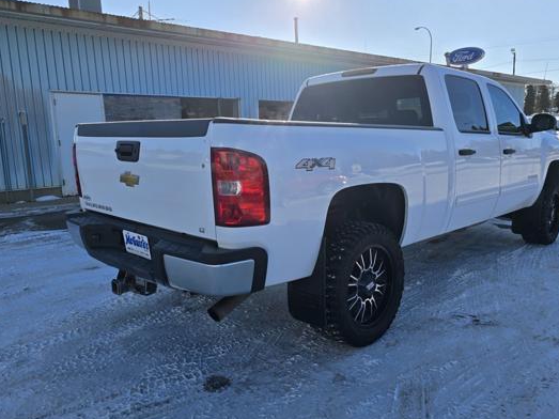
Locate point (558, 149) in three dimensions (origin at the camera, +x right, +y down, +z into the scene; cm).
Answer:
(362, -78, 607)

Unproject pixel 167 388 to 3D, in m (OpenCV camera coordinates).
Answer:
(-0.67, 1.08, 2.88)

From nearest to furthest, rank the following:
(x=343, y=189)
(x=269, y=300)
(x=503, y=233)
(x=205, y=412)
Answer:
1. (x=205, y=412)
2. (x=343, y=189)
3. (x=269, y=300)
4. (x=503, y=233)

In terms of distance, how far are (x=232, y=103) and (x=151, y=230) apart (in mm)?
11283

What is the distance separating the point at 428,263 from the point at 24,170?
8.99m

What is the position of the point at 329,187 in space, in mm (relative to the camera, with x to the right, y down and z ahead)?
(312, -135, 2952)

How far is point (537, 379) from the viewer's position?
2.86 metres

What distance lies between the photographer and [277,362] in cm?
317

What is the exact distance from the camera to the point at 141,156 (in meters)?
3.03

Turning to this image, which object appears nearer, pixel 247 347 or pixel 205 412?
pixel 205 412

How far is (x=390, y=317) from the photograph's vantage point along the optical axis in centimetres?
352

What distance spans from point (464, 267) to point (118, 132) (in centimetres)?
379

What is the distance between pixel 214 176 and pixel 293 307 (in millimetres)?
1187

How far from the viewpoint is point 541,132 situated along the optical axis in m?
5.54

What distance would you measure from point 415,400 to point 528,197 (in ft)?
12.4

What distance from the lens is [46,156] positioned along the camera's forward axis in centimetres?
1086

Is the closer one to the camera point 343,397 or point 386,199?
point 343,397

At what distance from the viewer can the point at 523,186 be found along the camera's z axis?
5335 millimetres

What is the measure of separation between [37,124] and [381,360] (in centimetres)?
992

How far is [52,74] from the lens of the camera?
34.8 ft

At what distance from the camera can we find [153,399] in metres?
2.77

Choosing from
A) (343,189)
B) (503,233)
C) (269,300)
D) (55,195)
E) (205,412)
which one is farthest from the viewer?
(55,195)

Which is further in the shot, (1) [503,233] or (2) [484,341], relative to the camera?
(1) [503,233]
